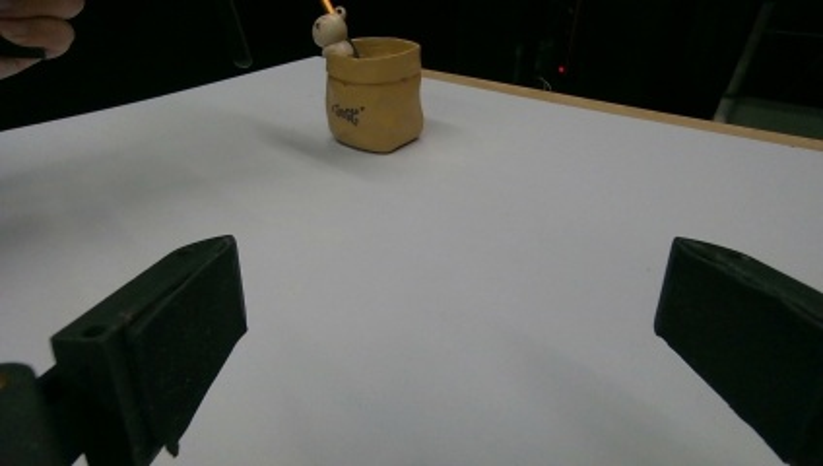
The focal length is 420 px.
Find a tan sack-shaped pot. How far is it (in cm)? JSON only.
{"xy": [373, 82], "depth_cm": 31.8}
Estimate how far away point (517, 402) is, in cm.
15.9
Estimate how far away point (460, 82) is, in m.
0.587
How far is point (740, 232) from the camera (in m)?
0.243
